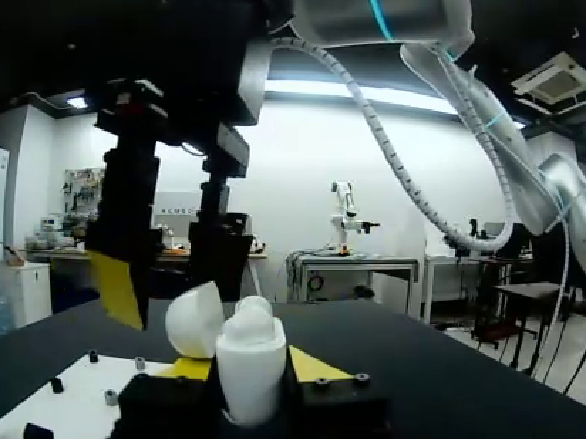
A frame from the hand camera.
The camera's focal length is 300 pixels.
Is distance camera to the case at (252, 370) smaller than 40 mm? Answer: No
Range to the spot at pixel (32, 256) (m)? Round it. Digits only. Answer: 2.34
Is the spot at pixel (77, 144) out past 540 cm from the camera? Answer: No
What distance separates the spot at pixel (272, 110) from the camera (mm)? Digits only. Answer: 3277
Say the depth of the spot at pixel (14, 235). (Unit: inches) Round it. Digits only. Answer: 89
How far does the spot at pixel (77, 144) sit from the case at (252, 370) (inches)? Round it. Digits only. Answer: 162
